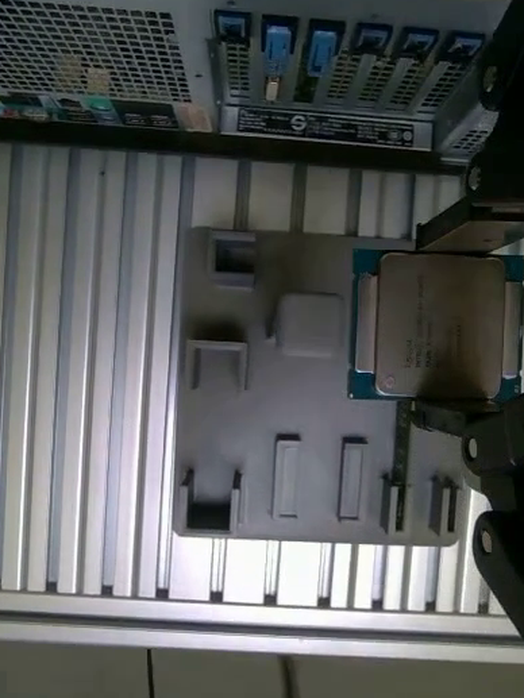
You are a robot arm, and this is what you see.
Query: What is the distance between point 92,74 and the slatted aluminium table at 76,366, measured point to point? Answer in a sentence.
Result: I'd say 18.6 cm.
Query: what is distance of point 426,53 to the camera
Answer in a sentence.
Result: The camera is 24.4 cm from point 426,53.
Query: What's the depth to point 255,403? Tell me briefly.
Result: 37.4 cm or so.
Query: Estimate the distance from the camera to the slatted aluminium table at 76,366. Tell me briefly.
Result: Close to 37.9 cm.
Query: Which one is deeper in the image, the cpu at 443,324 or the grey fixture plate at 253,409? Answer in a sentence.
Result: It would be the grey fixture plate.
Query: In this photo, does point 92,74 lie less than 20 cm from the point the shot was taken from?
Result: No.
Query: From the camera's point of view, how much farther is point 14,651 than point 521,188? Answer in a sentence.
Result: It's 109.6 cm deeper.
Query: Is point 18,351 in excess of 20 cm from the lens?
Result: Yes.
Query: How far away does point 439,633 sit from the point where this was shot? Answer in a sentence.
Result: I'd say 39.0 cm.
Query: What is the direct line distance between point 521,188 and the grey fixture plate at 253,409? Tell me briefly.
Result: About 29.6 cm, straight-line.
